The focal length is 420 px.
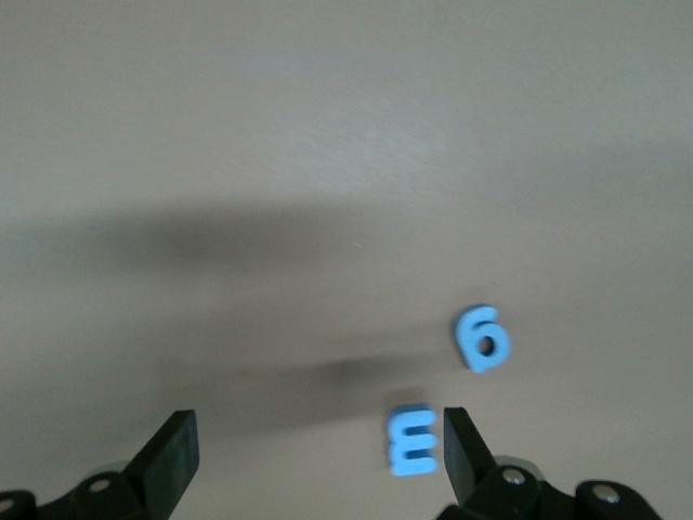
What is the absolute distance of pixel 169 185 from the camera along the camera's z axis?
0.634 feet

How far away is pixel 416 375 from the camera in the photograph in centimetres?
22.1

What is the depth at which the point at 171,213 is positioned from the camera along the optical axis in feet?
0.641

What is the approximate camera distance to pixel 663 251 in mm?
224

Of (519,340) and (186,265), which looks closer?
(186,265)

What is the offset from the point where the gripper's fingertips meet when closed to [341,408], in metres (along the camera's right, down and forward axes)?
(0.007, 0.018, 0.056)

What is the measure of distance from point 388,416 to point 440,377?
3.5 cm

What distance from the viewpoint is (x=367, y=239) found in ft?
0.679

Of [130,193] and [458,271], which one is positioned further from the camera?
[458,271]

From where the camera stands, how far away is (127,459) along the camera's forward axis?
0.211 metres

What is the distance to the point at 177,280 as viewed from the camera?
0.657 ft

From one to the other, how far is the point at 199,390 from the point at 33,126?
0.143m

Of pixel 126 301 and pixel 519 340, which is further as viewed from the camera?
pixel 519 340

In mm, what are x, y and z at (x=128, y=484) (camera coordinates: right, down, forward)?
(-55, 56, 104)

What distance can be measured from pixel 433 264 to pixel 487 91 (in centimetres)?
8.8

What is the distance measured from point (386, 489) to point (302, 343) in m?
0.097

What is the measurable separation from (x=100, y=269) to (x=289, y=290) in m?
0.089

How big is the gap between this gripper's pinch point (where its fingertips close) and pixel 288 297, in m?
0.064

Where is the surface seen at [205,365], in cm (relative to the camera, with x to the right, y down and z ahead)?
(-7.2, 5.2, 20.8)

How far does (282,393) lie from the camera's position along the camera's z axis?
0.215 metres

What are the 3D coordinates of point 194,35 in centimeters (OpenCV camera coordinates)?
(-6.8, -10.0, 18.4)

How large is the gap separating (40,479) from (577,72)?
0.335 m

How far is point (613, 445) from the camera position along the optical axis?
9.48 inches

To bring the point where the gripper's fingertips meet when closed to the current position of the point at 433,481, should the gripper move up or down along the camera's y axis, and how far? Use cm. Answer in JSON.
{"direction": "down", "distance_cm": 6.3}

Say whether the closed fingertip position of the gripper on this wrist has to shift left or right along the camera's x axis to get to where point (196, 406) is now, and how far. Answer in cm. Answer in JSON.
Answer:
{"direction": "left", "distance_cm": 6.6}
